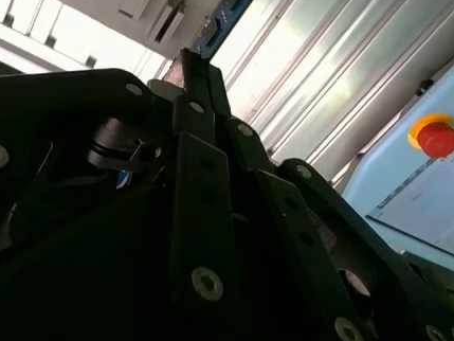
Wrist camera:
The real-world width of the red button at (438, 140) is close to 1 inch.
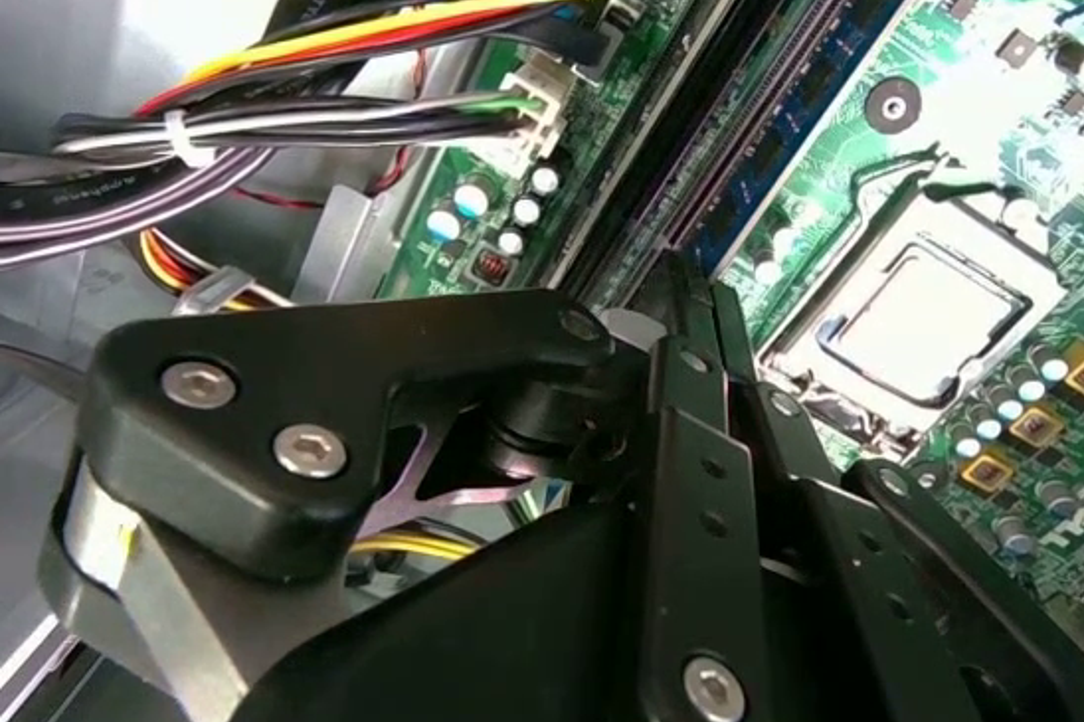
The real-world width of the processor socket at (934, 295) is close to 2 inches.
